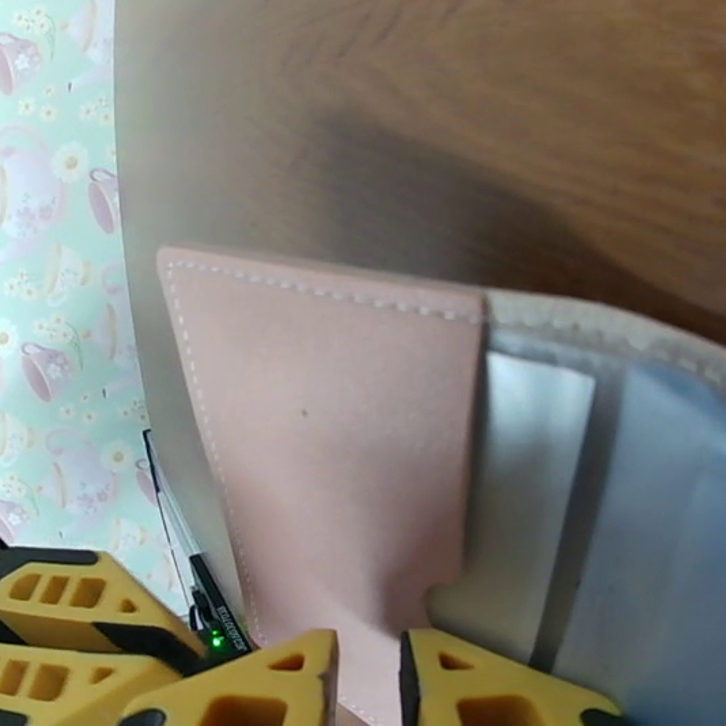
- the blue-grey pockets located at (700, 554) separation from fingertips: 0.057 m.
